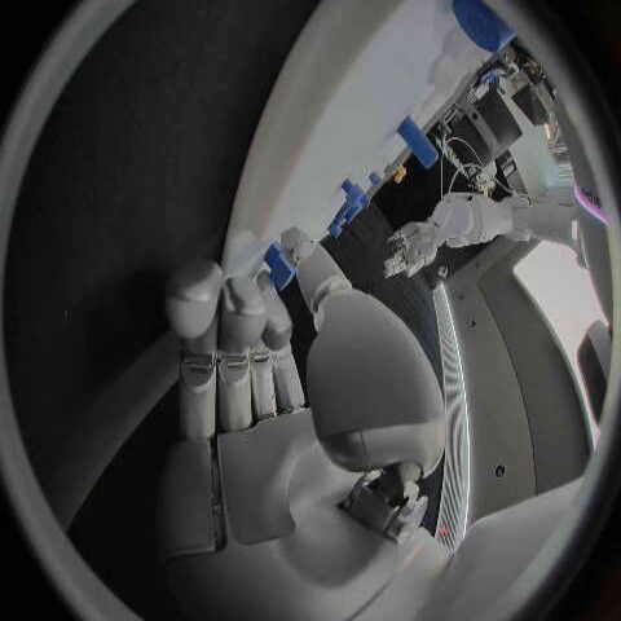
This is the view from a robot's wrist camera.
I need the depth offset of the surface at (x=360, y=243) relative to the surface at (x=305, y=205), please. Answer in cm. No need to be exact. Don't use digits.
one hundred thirty-eight centimetres
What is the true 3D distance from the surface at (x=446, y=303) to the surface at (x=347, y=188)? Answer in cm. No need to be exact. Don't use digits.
three hundred centimetres
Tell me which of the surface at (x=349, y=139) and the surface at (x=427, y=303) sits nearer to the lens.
the surface at (x=349, y=139)
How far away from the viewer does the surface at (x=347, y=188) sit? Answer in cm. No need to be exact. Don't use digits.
eleven centimetres
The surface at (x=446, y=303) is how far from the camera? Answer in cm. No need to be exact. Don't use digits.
two hundred nineteen centimetres
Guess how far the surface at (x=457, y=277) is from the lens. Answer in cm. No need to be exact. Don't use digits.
two hundred nineteen centimetres
